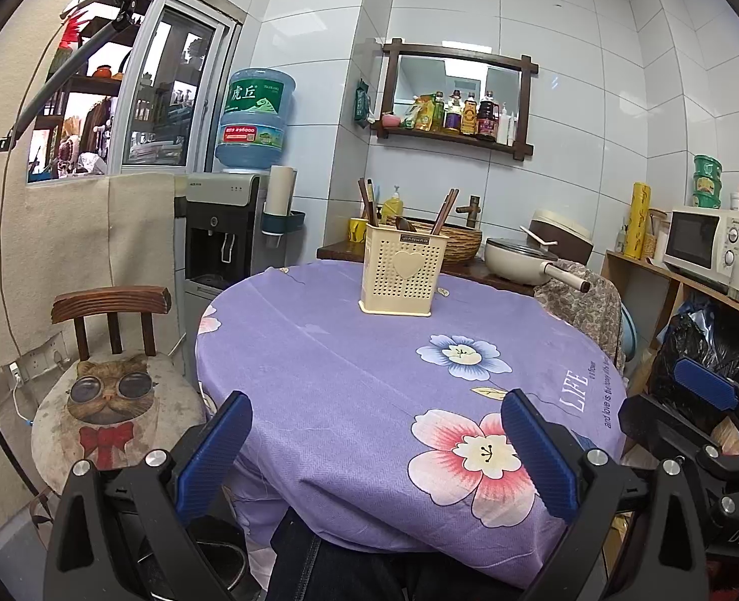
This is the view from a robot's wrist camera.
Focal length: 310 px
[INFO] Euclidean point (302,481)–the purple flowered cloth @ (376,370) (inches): 7.1
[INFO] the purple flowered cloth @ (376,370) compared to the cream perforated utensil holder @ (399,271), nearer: purple flowered cloth
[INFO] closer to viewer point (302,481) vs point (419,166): point (302,481)
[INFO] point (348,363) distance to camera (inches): 15.1
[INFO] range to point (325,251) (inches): 44.5
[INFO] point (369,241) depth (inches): 20.8
